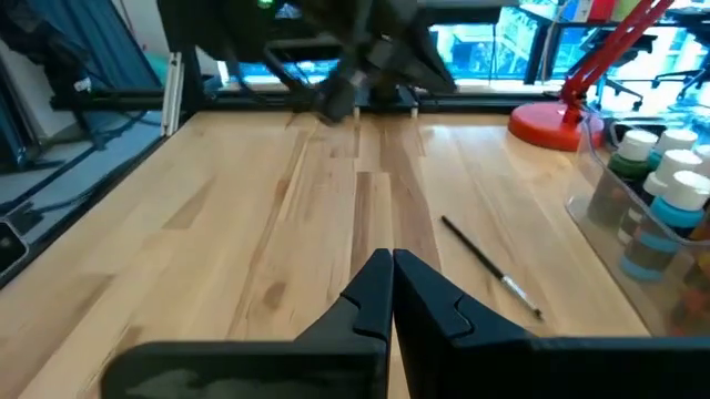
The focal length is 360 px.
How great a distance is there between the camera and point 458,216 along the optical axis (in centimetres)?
41.6

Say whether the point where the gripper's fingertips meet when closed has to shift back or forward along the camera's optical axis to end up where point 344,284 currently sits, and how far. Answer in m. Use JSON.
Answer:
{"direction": "forward", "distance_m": 0.222}

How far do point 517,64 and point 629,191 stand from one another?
3.309 metres

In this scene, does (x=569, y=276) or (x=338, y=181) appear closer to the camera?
(x=569, y=276)

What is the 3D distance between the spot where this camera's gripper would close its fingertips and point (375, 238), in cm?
27.6

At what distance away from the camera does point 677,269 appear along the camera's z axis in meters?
0.268

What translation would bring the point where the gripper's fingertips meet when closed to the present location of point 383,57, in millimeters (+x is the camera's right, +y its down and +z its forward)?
(7, -135, 184)

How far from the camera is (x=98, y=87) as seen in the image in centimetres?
72.0

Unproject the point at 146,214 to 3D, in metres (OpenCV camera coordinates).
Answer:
(-0.251, 0.018, 0.417)

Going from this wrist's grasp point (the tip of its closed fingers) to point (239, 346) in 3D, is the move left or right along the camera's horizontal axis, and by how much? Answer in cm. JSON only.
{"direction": "left", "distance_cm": 2.2}

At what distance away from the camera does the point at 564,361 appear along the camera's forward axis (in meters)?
0.035

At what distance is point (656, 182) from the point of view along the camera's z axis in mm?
330

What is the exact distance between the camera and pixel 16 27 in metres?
0.596

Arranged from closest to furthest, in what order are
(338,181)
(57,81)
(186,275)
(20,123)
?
(186,275) → (338,181) → (57,81) → (20,123)

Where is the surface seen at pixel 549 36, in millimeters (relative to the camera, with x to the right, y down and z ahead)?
(1140, -993, 2169)

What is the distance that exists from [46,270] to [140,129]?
346 mm

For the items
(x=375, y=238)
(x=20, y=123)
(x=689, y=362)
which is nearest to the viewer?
(x=689, y=362)

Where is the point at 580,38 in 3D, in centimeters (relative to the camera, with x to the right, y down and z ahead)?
(177.3, -130.6, 289.0)

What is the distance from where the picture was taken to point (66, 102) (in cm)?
67.7

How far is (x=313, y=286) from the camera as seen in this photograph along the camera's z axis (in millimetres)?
329

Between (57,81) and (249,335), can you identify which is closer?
(249,335)

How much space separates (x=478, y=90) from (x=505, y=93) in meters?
0.054

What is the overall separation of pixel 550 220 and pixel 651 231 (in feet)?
0.407

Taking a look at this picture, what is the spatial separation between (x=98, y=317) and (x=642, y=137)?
0.528 m

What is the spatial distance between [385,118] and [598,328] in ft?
1.557

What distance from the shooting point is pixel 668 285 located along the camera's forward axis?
0.929ft

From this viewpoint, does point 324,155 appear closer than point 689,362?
No
